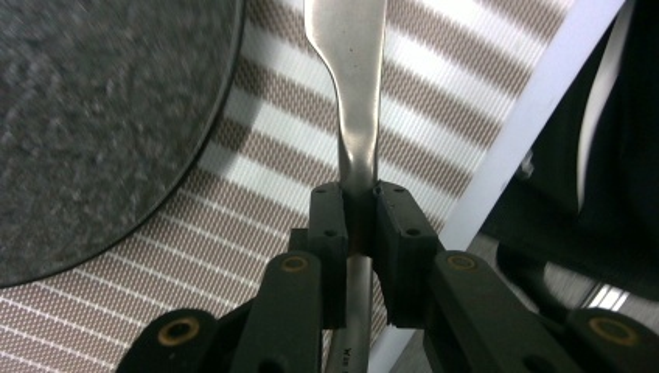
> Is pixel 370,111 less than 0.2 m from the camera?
Yes.
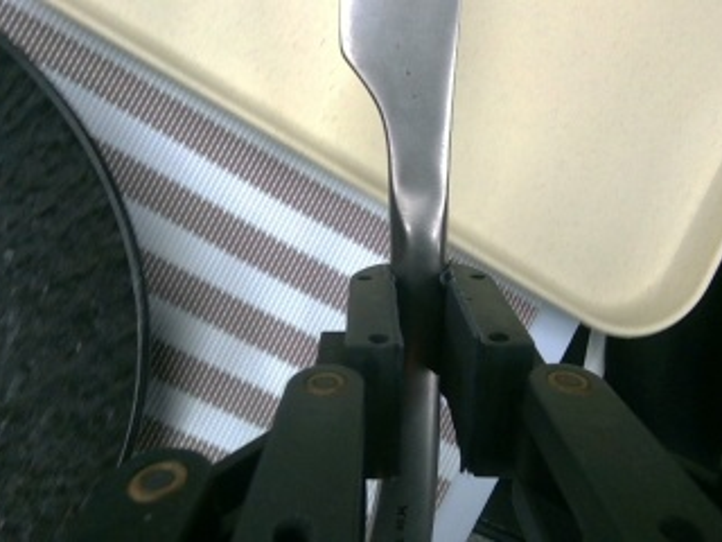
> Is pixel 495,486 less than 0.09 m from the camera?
No.
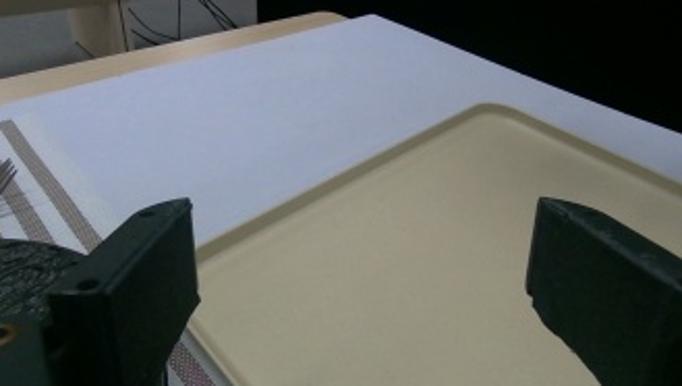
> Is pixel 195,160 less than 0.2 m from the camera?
No.
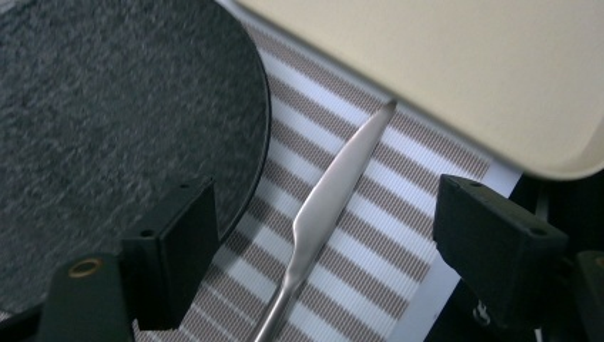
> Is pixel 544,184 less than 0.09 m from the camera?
No.
